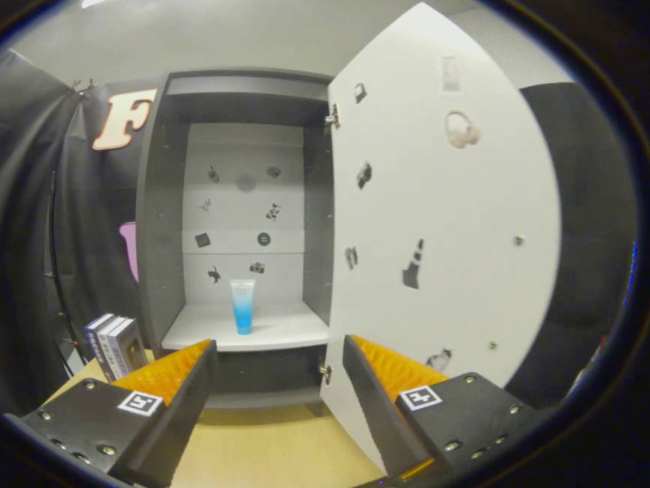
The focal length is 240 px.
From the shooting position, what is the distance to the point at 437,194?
0.780ft

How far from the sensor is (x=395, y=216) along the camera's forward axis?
300 mm

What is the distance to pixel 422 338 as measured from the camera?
242mm

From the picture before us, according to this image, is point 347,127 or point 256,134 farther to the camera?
point 256,134

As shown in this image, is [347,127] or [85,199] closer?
[347,127]

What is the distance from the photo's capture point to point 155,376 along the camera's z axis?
7.8 centimetres

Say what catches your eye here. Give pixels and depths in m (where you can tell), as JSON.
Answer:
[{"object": "grey cabinet", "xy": [156, 214], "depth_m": 0.378}, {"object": "blue-and-white plastic tube", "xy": [243, 306], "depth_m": 0.434}, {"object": "pale wooden tabletop", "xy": [261, 453]}]

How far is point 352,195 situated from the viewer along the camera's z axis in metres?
0.389

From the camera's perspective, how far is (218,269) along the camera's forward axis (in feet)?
2.038

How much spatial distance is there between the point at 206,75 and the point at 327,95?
265mm

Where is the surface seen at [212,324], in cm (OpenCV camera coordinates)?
(-23.5, 20.0, 45.8)

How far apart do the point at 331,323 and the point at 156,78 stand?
1.136 metres

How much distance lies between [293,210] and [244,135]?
30.7 cm

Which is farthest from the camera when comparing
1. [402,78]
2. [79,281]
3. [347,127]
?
[79,281]

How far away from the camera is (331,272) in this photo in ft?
1.652

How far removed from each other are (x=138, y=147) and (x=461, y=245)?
0.923 metres

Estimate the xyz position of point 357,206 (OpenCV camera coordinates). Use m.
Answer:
(0.052, -0.067, 0.377)

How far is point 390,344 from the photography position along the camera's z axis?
0.290 metres
